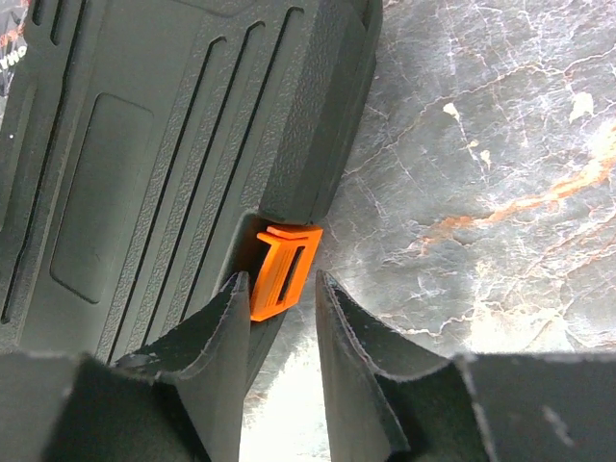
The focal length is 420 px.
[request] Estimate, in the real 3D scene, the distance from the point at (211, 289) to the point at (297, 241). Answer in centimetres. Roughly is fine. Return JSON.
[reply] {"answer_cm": 3}
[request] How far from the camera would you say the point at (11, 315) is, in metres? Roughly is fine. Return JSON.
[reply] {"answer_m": 0.18}
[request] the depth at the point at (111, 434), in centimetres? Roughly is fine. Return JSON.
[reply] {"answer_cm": 4}
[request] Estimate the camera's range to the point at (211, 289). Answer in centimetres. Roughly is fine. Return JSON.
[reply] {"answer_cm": 15}
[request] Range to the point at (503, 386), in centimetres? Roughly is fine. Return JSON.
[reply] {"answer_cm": 3}
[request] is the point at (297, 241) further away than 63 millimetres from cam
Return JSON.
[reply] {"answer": true}
